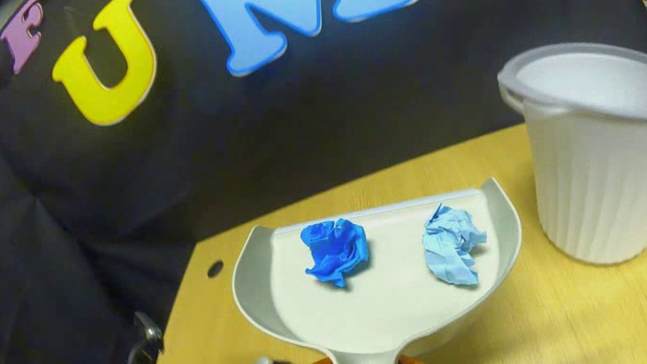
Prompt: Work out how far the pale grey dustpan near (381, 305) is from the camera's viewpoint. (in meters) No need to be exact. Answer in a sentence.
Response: In camera coordinates, the pale grey dustpan near (381, 305) has a depth of 0.17 m.

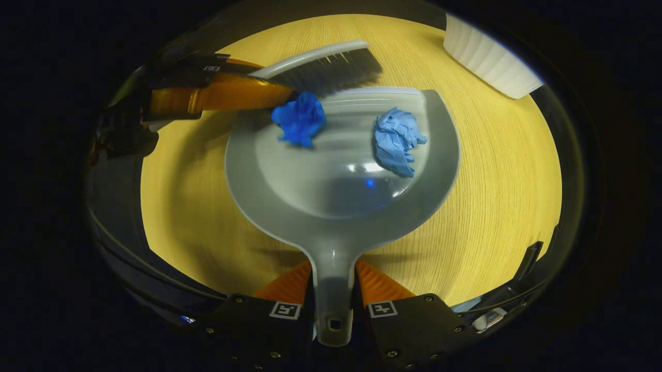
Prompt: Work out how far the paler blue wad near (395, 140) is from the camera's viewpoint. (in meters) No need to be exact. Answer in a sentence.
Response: In camera coordinates, the paler blue wad near (395, 140) has a depth of 0.13 m.

